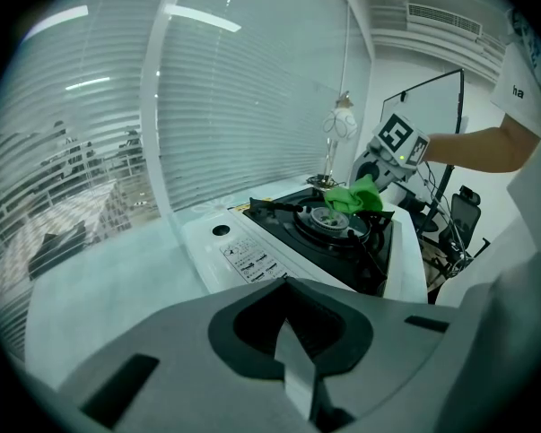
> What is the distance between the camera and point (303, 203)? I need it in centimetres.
25.6
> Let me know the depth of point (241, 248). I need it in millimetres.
149
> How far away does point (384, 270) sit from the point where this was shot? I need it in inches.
5.0
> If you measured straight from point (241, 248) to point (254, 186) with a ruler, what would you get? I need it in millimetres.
442
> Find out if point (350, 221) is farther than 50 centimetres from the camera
Nope
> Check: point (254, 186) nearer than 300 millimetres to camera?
Nope
